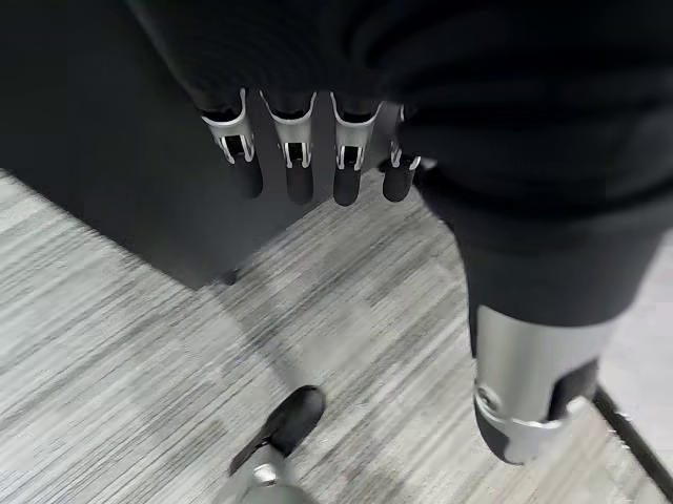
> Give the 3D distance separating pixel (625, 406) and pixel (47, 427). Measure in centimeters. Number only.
99.6
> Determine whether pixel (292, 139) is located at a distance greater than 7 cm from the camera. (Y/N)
Y.
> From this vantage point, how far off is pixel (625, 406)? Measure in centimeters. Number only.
61.6
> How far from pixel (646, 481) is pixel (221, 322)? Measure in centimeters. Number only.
91.1
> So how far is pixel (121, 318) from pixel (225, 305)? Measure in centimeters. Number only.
16.7
